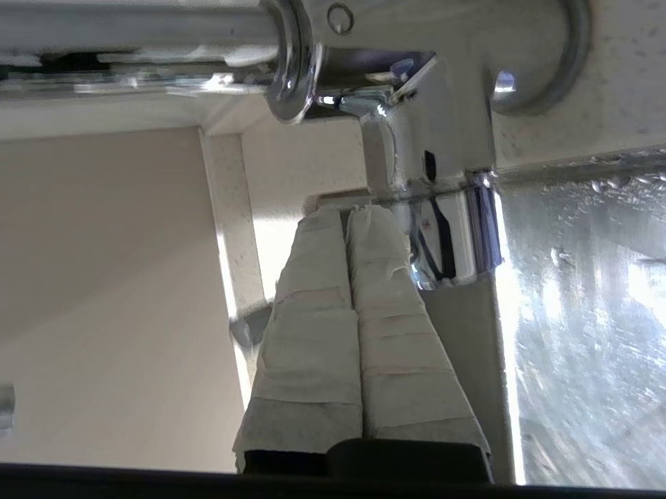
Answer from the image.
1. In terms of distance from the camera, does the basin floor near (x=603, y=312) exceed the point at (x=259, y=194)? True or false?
False.
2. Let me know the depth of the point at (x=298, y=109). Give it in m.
0.137
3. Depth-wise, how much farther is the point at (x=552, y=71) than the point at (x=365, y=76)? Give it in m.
0.030
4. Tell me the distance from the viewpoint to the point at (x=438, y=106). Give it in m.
0.145
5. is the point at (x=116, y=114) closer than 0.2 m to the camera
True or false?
False.
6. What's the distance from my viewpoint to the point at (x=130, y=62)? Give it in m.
0.114
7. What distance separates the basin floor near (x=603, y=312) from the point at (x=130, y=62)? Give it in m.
0.415
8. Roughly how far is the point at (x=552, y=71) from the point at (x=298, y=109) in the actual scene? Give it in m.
0.096
